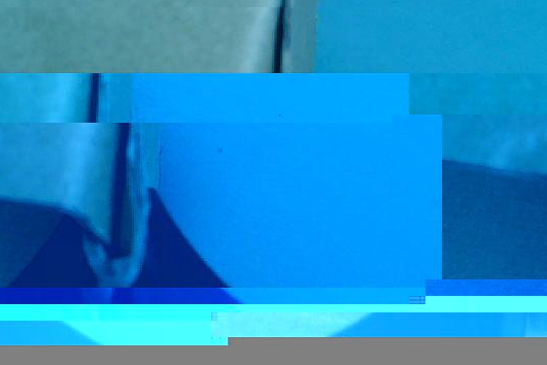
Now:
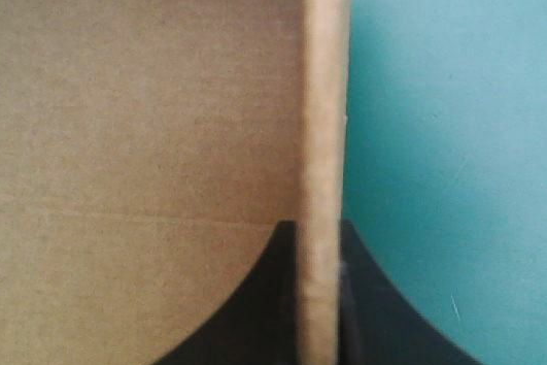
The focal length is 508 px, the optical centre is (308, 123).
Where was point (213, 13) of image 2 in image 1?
out of view
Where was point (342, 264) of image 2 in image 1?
on the gripper
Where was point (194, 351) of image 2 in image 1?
on the gripper
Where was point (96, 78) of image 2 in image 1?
out of view
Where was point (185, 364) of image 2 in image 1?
on the gripper
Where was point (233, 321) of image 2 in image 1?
on the gripper
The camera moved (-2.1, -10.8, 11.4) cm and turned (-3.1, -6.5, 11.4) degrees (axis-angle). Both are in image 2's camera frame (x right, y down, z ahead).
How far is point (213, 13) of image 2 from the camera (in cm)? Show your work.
Same point in image 1: out of view, so can't triangulate
Depth by eye ~ 16.1 cm
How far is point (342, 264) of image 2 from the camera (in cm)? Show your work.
Same point in image 1: it moves with the camera, so can't triangulate
Depth by eye ~ 9.4 cm
